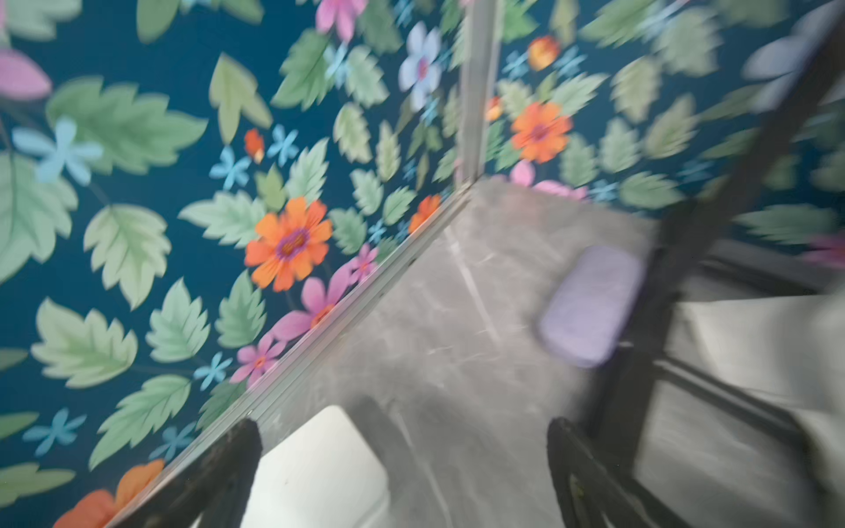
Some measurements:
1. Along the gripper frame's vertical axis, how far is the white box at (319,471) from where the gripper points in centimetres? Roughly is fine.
down by 10
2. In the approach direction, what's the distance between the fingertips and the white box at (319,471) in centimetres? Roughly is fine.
5
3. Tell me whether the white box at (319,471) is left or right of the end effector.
left
